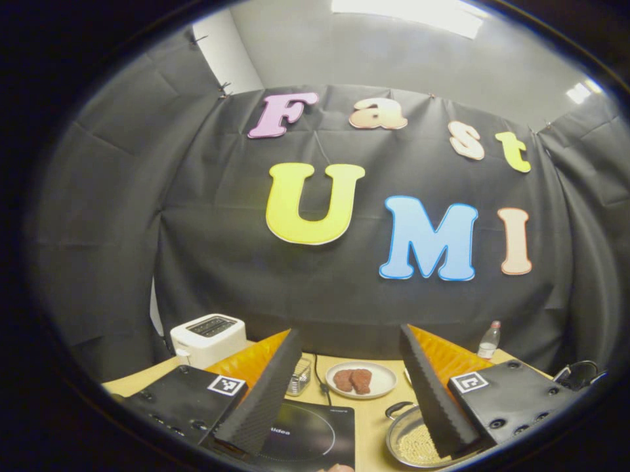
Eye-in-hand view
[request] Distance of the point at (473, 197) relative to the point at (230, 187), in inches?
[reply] 40.2
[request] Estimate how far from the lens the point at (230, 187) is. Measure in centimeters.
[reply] 80.9
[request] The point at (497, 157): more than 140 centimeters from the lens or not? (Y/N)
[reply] N
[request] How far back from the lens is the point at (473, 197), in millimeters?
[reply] 676
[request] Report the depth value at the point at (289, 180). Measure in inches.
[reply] 30.7
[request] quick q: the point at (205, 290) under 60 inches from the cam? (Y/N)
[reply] Y
